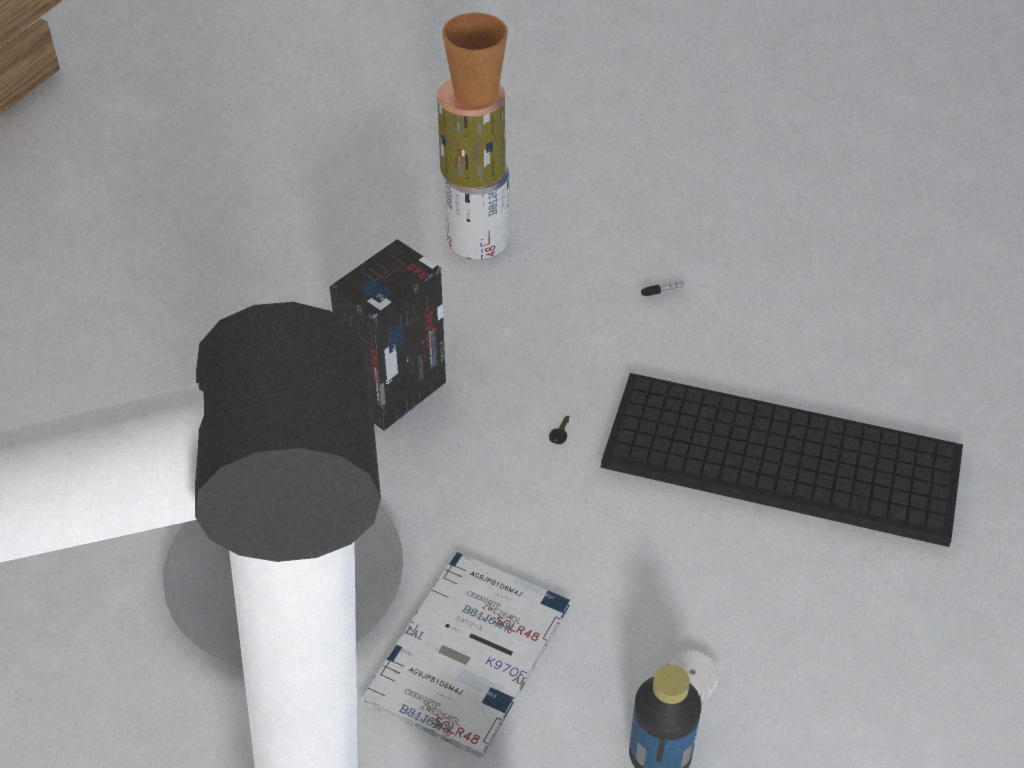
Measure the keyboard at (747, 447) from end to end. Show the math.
Physical size ~ 35.7 cm
Endpoints: (615, 418), (956, 495)
Size in the image = sqrt((956 - 615)**2 + (495 - 418)**2) = 350 px
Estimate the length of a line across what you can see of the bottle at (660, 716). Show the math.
Physical size ~ 5.6 cm
Endpoints: (633, 713), (698, 721)
Size in the image = sqrt((698 - 633)**2 + (721 - 713)**2) = 65 px
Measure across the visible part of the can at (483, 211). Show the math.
Physical size ~ 7.1 cm
Endpoints: (446, 211), (508, 211)
Size in the image = 508 - 446 = 62 px
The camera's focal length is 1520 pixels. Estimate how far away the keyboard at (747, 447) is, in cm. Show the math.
Distance from the camera = focal length * physical size / size in the image = 1520 * 35.7 / 350 = 155.0 cm
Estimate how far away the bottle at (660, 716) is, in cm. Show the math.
Distance from the camera = focal length * physical size / size in the image = 1520 * 5.6 / 65 = 131.0 cm
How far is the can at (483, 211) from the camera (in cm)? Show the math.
Distance from the camera = focal length * physical size / size in the image = 1520 * 7.1 / 62 = 174.1 cm
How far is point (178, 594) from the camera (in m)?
1.455
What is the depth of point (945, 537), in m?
1.504
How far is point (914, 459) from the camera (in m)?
1.570
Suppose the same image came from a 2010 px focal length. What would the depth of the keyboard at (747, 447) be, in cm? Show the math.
Distance from the camera = focal length * physical size / size in the image = 2010 * 35.7 / 350 = 205.0 cm
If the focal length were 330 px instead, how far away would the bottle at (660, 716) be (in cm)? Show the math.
Distance from the camera = focal length * physical size / size in the image = 330 * 5.6 / 65 = 28.4 cm
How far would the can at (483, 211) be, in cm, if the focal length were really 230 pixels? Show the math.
Distance from the camera = focal length * physical size / size in the image = 230 * 7.1 / 62 = 26.3 cm
